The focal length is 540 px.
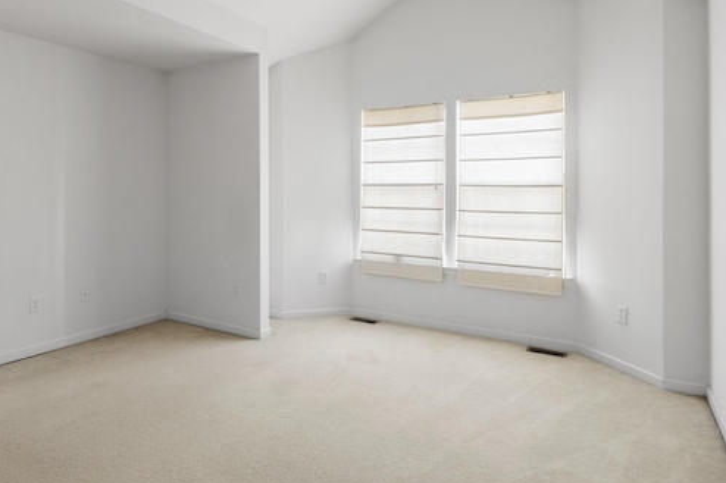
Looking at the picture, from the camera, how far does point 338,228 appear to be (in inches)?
234

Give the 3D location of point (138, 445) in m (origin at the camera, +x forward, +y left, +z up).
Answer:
(2.72, 1.18, -1.08)

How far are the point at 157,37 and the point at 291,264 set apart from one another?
2555 mm

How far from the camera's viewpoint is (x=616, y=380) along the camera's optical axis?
396 cm

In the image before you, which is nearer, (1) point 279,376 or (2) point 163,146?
(1) point 279,376

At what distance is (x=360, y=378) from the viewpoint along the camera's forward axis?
3.90 metres

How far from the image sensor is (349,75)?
590 cm

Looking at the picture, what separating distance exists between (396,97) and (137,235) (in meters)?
2.98

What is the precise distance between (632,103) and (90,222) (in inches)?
180

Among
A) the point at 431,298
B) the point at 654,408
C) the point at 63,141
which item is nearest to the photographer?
the point at 654,408

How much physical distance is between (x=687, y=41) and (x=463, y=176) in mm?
2071

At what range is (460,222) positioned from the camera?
210 inches

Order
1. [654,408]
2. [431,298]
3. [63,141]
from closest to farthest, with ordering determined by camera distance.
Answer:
[654,408]
[63,141]
[431,298]

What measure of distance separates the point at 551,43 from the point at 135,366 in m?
4.36

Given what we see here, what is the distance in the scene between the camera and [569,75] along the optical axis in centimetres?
473

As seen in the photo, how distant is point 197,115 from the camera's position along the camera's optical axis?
5289 millimetres

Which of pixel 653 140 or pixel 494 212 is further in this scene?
pixel 494 212

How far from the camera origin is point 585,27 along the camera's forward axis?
457cm

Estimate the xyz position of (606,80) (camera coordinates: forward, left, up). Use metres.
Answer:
(4.37, -1.88, 1.25)

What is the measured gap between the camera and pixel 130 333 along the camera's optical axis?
16.4 ft

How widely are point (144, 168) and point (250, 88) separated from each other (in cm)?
143

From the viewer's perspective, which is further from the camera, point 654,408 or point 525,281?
point 525,281

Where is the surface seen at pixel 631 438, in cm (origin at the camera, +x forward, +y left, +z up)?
(300, -146, -108)
